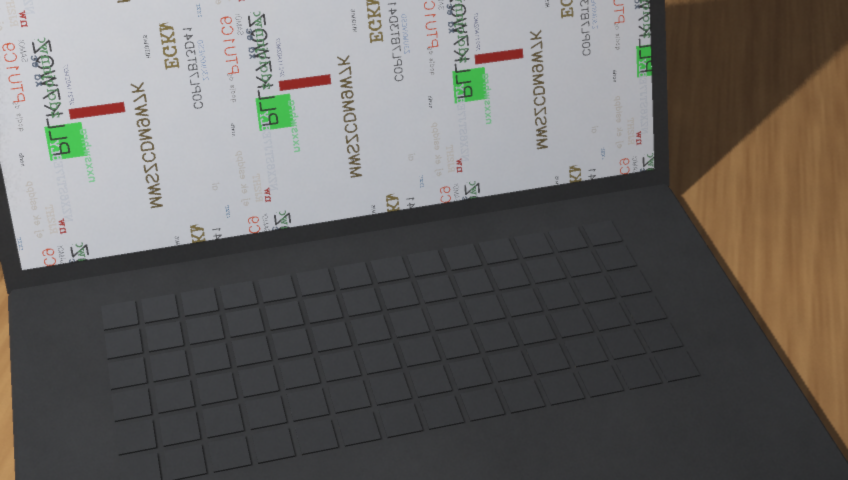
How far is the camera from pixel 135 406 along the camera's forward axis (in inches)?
21.81

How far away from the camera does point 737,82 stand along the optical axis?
775mm

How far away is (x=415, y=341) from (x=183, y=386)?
0.358ft

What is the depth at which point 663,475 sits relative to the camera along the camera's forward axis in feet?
1.754

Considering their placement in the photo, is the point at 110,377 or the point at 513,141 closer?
the point at 110,377

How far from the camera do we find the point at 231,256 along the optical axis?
629 mm

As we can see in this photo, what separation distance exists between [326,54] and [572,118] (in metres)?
0.136

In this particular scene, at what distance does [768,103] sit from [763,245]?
0.132m

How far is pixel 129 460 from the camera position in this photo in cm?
53.2

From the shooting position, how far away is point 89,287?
0.610m

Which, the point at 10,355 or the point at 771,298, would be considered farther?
the point at 771,298

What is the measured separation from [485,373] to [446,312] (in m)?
0.043

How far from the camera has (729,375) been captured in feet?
1.897

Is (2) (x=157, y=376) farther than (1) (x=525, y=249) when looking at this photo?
No

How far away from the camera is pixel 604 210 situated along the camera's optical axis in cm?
66.3

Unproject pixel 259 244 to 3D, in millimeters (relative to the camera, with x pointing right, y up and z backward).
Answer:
(-83, -2, -632)

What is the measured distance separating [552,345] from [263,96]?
18.5 cm

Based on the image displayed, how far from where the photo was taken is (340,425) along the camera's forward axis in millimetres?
549

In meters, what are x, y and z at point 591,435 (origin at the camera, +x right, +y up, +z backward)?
(0.074, -0.086, -0.550)

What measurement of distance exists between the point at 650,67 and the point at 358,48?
158mm

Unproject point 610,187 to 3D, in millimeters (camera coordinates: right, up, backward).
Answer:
(101, 28, -673)
